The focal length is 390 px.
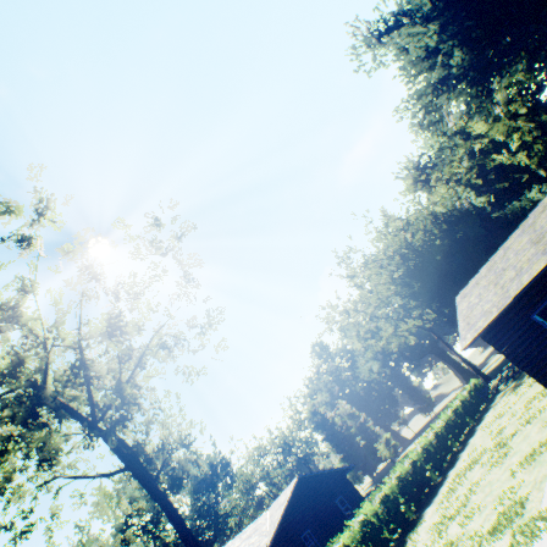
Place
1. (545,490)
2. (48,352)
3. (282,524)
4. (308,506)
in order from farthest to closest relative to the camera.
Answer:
(308,506) → (282,524) → (48,352) → (545,490)

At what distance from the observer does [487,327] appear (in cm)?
1785

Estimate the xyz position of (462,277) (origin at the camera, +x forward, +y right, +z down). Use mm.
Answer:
(45542, 20594, 324)

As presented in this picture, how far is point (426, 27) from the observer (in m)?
34.3

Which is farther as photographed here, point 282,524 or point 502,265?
point 282,524

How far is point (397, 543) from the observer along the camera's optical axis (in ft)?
78.6

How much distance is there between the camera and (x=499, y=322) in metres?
18.6

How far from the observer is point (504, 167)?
53142mm

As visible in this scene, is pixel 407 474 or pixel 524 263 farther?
pixel 407 474

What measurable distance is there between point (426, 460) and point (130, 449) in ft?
77.5

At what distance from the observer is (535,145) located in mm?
41684

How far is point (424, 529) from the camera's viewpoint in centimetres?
2179

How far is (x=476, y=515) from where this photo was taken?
55.3ft

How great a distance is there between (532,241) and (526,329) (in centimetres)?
412

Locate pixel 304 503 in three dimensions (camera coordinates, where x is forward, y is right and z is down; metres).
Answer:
(32.15, 2.22, 18.20)

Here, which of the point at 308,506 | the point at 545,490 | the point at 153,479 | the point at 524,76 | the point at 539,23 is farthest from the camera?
the point at 524,76

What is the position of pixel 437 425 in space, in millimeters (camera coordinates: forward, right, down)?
(35438, 13774, 12911)

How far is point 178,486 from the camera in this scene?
22.0 metres

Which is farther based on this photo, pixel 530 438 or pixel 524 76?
pixel 524 76

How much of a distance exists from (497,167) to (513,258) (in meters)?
36.9

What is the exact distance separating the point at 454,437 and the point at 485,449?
11.5 meters

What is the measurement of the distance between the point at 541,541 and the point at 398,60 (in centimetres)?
4189

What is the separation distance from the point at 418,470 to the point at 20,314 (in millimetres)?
28700
